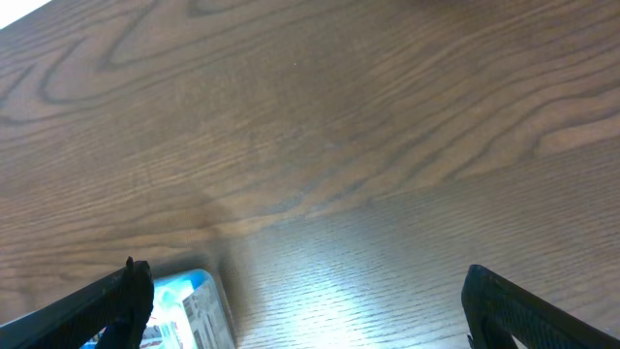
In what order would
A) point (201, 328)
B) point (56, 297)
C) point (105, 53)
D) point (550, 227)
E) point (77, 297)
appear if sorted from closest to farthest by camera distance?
point (77, 297), point (550, 227), point (201, 328), point (105, 53), point (56, 297)

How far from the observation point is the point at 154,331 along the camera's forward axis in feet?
1.05

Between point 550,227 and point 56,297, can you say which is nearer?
point 550,227

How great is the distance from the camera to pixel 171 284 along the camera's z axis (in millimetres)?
339

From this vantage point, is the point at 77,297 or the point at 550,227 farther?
the point at 550,227

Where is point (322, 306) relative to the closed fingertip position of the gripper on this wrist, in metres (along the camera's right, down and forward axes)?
(0.016, 0.106, 0.236)

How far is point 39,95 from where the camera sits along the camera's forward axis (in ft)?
1.34

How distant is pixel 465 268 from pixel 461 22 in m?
0.23

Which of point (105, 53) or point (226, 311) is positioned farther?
point (105, 53)

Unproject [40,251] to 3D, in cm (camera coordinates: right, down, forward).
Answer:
(-36.4, 10.7, 42.4)

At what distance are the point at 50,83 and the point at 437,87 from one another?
0.47m

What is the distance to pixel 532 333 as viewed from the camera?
0.220 feet

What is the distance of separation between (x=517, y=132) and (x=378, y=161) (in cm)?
12.5

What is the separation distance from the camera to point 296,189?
332 mm

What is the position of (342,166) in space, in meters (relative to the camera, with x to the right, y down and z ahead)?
(0.036, -0.007, 0.318)

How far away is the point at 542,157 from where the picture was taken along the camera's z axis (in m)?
0.28

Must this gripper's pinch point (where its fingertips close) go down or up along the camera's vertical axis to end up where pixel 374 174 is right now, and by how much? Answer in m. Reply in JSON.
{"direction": "up", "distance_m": 0.034}

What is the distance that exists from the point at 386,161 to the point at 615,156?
188 millimetres

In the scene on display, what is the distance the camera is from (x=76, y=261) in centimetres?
41.0

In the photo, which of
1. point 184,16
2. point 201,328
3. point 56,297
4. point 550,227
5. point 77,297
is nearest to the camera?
point 77,297

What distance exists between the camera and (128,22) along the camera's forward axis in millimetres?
370

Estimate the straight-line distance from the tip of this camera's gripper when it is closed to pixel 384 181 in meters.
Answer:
0.23

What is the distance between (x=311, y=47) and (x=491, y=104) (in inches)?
7.04

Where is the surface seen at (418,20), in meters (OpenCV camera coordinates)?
(0.105, -0.143, 0.293)

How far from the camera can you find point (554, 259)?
0.908 feet

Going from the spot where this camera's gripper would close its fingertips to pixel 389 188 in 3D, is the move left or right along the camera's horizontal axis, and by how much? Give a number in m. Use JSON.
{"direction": "right", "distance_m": 0.081}

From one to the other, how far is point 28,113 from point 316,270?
431 millimetres
